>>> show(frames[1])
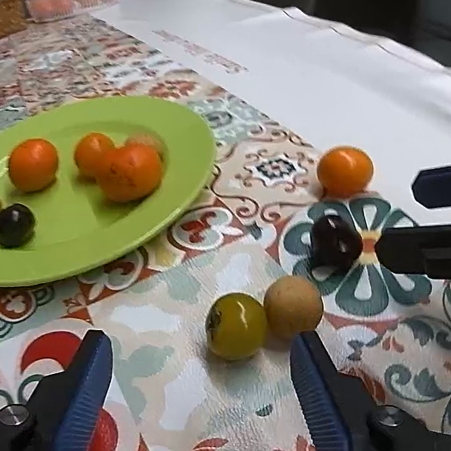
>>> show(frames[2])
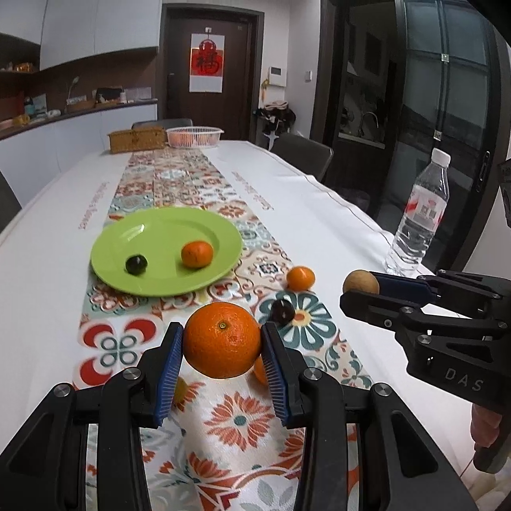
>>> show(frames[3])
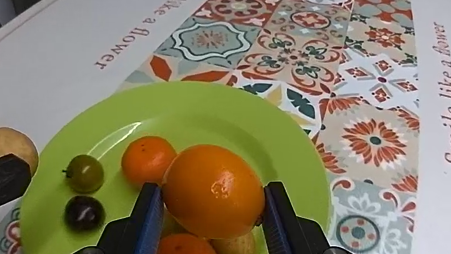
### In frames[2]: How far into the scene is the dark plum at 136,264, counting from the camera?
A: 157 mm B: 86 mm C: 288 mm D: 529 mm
C

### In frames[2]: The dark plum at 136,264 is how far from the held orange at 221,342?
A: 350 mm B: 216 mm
B

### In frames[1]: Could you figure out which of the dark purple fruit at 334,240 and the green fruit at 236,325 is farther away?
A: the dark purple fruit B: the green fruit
A

